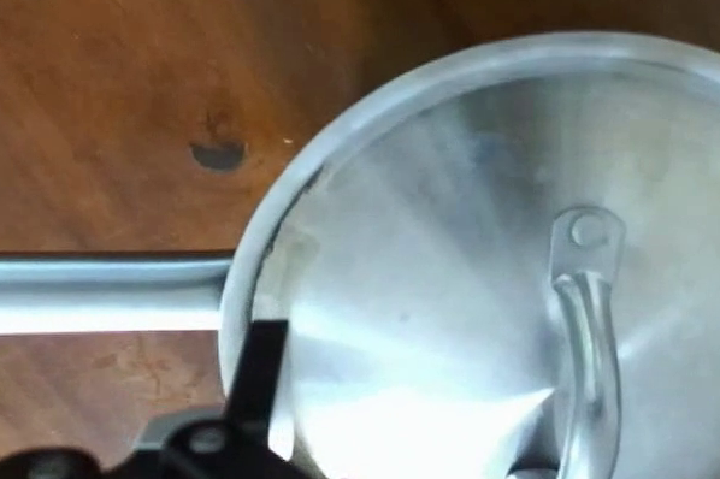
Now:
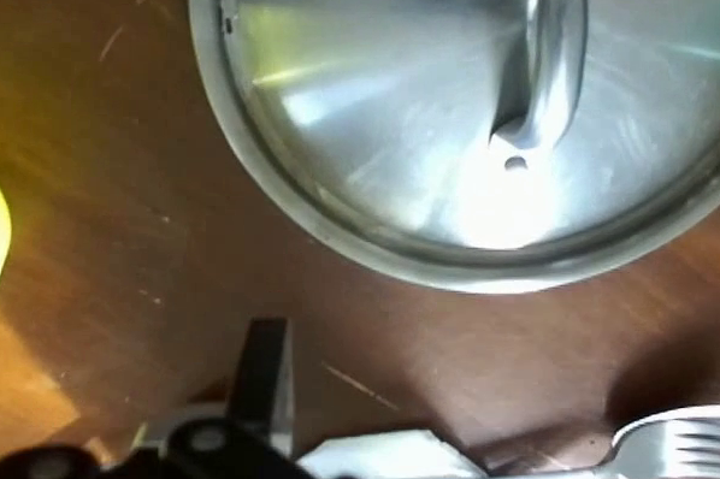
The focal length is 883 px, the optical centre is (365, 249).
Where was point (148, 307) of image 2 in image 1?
out of view
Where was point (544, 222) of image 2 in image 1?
out of view
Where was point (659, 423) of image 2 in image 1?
out of view
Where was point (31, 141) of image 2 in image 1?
out of view
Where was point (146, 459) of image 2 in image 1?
on the gripper
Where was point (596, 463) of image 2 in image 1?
out of view
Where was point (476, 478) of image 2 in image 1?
out of view
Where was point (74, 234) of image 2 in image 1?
out of view
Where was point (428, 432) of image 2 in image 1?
out of view
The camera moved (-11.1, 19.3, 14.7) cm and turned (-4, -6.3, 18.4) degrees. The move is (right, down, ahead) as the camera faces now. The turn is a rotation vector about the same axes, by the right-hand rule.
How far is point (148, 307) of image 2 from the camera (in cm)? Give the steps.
Match in image 1: out of view, so can't triangulate
Depth ≈ 31.2 cm
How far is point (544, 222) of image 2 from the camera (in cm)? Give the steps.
Match in image 1: out of view, so can't triangulate
Depth ≈ 30.3 cm
